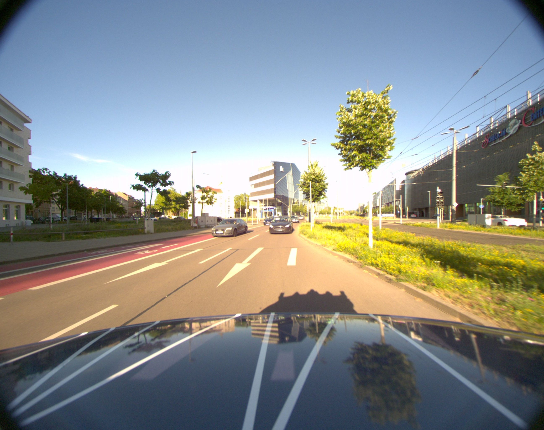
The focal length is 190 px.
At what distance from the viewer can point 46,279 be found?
572 cm

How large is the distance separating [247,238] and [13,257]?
10874mm

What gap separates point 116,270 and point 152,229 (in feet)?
36.5

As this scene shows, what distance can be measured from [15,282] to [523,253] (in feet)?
59.9

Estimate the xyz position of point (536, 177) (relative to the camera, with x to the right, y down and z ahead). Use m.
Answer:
(19.88, -2.98, 14.40)

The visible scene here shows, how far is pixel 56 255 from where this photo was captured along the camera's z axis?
8752 mm

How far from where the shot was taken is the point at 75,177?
151 ft

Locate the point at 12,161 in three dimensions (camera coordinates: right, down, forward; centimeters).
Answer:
(-3778, -807, 2769)

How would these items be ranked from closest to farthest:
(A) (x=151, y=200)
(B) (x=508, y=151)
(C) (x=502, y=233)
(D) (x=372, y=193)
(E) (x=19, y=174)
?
(D) (x=372, y=193) → (C) (x=502, y=233) → (A) (x=151, y=200) → (E) (x=19, y=174) → (B) (x=508, y=151)

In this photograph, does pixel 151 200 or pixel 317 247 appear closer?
pixel 317 247

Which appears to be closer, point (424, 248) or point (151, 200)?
point (424, 248)

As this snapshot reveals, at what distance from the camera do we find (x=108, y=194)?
3112 inches

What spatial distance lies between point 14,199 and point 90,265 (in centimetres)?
3863

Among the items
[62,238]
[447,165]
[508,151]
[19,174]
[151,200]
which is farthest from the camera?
[447,165]

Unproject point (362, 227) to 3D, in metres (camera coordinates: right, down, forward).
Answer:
(9.01, 1.06, 19.16)

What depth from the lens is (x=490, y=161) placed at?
46.1 m

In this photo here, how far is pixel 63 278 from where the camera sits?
18.8ft

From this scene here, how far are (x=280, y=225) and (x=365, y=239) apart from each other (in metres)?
6.56

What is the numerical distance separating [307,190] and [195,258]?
11.9 meters

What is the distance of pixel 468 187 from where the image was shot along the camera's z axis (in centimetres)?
5579

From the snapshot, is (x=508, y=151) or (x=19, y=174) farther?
(x=508, y=151)

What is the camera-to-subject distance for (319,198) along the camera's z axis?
17918 millimetres

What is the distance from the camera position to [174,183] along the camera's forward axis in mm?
20025
